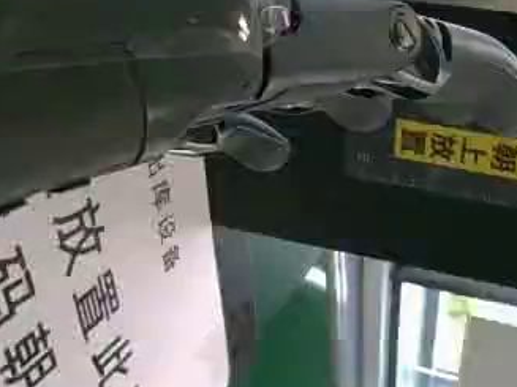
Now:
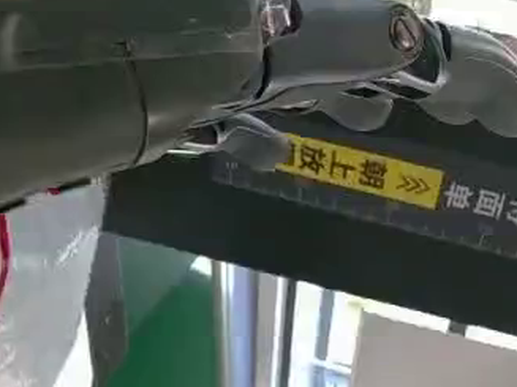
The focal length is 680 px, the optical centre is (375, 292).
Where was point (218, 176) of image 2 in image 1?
[350, 168]
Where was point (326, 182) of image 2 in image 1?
[458, 169]
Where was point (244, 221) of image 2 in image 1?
[372, 216]
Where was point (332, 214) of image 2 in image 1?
[461, 202]
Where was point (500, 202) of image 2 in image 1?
out of view
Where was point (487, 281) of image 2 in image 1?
out of view
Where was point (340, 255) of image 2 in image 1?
[470, 243]
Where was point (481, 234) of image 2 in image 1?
out of view
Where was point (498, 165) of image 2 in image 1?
out of view
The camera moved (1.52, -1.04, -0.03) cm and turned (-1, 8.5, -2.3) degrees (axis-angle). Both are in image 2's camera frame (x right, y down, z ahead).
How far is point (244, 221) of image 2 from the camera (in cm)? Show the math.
Match in image 1: (372, 216)
Lens distortion: small
With the camera's turn undone = (372, 216) rotated by (1, -8.5, 2.3) degrees = (274, 201)
Disparity in x = 274 − 244 = 30 px
Pixels from centre = 274 − 375 = -101 px
Depth = (focal length × move right − pixels from centre × move ahead) / disparity = (680 × 1.52 − (-101) × (-0.03)) / 30 = (1033.6 − 3.03) / 30 = 1030.57 / 30 = 34.4 cm
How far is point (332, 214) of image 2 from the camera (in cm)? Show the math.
Match in image 1: (461, 202)
Lens distortion: small
With the camera's turn undone = (461, 202) rotated by (1, -8.5, 2.3) degrees = (364, 192)
Disparity in x = 364 − 332 = 32 px
Pixels from centre = 364 − 375 = -11 px
Depth = (focal length × move right − pixels from centre × move ahead) / disparity = (680 × 1.52 − (-11) × (-0.03)) / 32 = (1033.6 − 0.33) / 32 = 1033.27 / 32 = 32.3 cm
